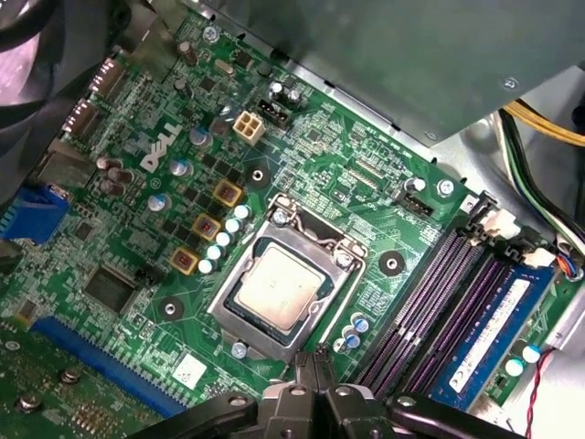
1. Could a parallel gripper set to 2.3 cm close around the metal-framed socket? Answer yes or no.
No
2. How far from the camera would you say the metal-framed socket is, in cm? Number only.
16.6
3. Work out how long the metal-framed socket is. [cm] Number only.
7.0
